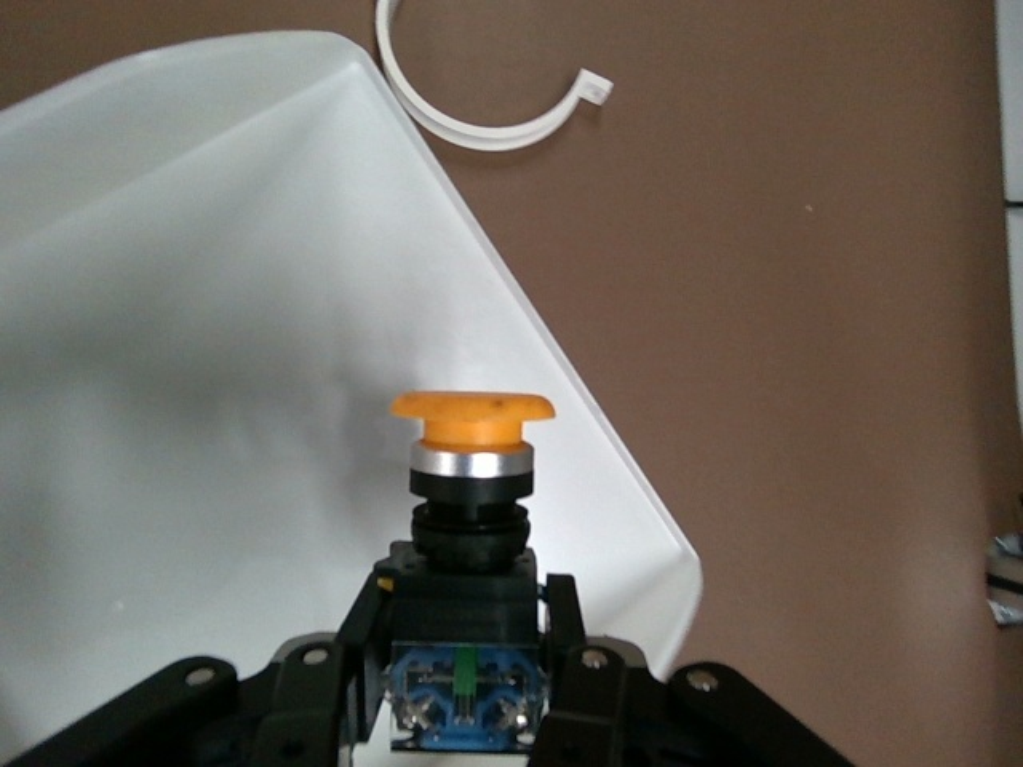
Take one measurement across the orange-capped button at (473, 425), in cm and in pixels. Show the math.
Actual size: about 1.4 cm
Edge pixels: (473, 392), (473, 451)
Size in the image = 451 - 392 = 59 px
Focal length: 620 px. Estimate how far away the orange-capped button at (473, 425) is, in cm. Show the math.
Depth = focal length * actual size / size in the image = 620 * 1.4 / 59 = 14.7 cm
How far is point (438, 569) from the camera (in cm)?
14.0
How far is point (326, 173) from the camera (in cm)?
24.7
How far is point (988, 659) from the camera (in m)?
0.532
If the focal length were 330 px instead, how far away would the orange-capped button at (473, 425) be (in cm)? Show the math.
Depth = focal length * actual size / size in the image = 330 * 1.4 / 59 = 7.8 cm
